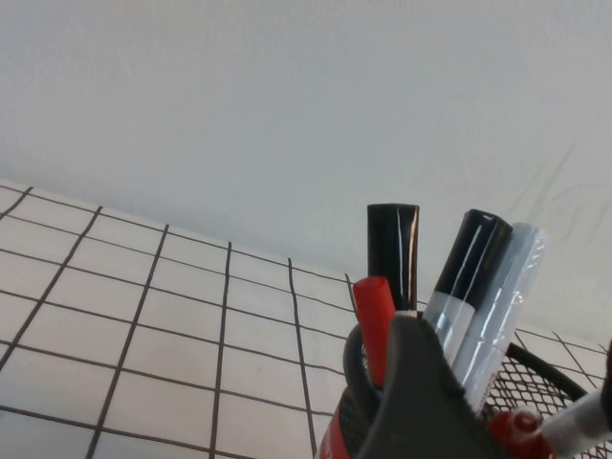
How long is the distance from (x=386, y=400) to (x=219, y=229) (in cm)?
38.3

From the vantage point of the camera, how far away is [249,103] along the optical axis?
0.41m

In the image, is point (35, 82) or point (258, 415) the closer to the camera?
point (258, 415)

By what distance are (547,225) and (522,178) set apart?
48mm

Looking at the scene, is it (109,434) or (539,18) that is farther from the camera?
(539,18)

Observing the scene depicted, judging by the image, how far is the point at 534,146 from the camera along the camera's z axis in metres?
0.44

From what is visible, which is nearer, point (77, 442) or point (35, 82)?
point (77, 442)

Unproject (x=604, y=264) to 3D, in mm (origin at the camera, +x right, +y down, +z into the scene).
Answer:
(254, 23, 488)

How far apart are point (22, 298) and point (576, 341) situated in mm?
436

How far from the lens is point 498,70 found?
41.7cm

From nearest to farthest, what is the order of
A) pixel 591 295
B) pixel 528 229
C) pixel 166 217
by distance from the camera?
1. pixel 528 229
2. pixel 166 217
3. pixel 591 295

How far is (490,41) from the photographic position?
0.41 metres

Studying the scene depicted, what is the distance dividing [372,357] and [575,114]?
36.2 centimetres

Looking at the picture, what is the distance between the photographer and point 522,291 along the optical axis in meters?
0.20

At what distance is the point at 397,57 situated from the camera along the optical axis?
0.41 m

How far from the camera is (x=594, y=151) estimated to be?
0.45 m

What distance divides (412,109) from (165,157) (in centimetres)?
18.3

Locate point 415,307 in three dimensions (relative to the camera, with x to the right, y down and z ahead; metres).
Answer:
(0.035, 0.021, 0.176)

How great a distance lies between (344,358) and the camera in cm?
17.1

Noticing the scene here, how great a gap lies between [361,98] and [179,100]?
130 millimetres

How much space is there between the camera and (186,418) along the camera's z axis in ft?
0.89

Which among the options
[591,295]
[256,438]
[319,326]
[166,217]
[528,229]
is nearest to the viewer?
[528,229]

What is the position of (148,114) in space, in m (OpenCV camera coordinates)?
(-0.107, -0.087, 0.411)
